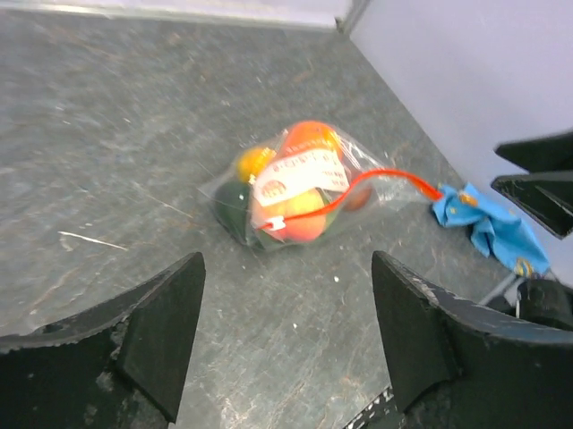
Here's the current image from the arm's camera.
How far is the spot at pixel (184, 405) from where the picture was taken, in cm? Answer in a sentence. The camera sees the spot at pixel (184, 405) at a depth of 33.9 cm.
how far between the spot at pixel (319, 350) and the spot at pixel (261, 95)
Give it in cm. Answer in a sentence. The actual distance between the spot at pixel (319, 350) and the spot at pixel (261, 95) is close to 44.5 cm.
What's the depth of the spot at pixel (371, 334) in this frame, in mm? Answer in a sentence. From where the picture was taken, the spot at pixel (371, 334) is about 471 mm away.
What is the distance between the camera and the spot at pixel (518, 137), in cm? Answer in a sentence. The distance between the lens and the spot at pixel (518, 137) is 70.9 cm.
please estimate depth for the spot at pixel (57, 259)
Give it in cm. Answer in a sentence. From where the picture was taken, the spot at pixel (57, 259) is about 35.7 cm away.
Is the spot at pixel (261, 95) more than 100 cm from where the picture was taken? no
